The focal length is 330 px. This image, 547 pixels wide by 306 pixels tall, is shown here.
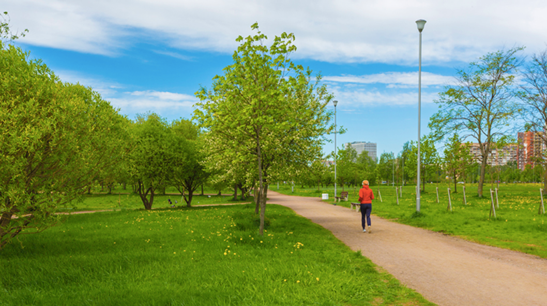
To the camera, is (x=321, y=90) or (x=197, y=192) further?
(x=197, y=192)

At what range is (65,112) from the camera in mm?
7109

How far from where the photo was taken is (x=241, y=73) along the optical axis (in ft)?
32.8

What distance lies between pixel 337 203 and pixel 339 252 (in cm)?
1978

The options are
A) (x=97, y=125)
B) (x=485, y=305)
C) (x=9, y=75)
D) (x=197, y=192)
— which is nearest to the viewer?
(x=485, y=305)

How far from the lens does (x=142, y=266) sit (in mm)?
7188

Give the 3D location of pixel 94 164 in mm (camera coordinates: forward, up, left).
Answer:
(8344, -305, 4576)

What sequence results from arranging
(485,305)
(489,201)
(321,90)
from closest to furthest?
(485,305) → (321,90) → (489,201)

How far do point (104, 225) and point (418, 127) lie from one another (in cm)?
1601

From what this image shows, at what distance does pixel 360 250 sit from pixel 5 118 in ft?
28.0

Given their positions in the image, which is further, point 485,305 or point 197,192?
point 197,192

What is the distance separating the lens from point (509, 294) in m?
5.71

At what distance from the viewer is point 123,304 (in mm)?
5254

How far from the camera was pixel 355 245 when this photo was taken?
397 inches

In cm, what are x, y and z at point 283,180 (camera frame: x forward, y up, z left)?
(1358, -114, -42)

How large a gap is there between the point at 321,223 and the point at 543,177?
104 feet

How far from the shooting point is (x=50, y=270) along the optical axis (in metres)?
7.15

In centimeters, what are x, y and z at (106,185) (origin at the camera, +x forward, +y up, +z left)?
(1197, -120, 613)

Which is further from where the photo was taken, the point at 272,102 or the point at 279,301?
the point at 272,102

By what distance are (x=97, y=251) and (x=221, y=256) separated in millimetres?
3698

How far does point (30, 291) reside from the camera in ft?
19.4

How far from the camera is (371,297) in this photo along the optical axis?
5488 millimetres

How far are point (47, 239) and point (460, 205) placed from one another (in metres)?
22.6
